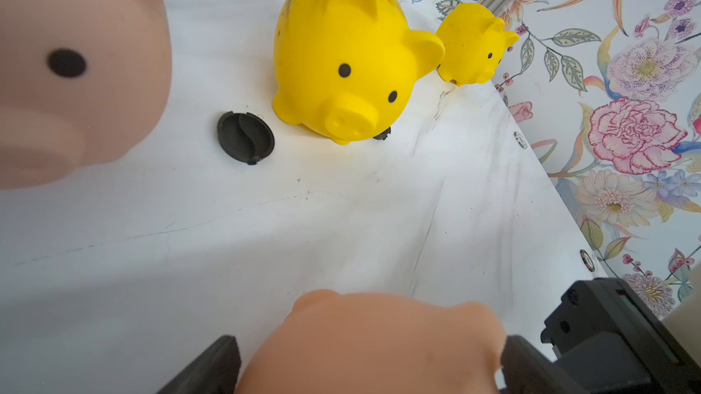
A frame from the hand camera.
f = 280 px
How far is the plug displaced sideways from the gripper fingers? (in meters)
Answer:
left 0.083
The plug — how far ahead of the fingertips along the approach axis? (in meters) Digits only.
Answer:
0.116
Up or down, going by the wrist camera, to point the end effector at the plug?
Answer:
up
